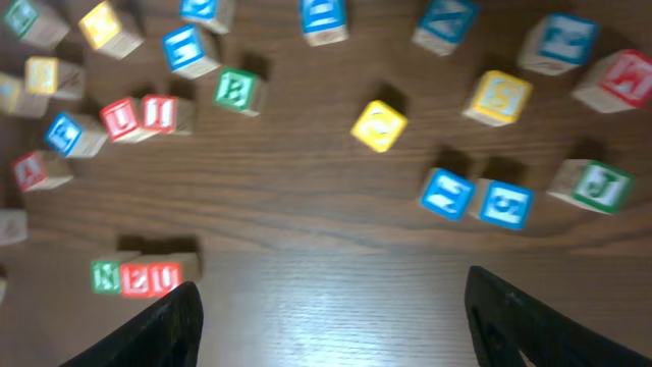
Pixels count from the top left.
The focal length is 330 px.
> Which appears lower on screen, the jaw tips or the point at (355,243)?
The jaw tips.
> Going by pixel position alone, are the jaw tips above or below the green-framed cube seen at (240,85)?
Below.
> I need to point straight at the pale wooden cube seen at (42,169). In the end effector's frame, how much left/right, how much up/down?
Left: 0.262 metres, then down: 0.045 metres.
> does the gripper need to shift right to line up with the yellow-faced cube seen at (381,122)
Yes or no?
Yes.
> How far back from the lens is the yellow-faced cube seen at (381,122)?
~0.248 metres.
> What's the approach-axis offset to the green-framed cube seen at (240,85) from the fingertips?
~0.201 metres.
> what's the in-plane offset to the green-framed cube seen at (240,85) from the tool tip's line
Left: 0.067 metres, then up: 0.032 metres.
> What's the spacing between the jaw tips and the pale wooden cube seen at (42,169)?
~0.337 metres.
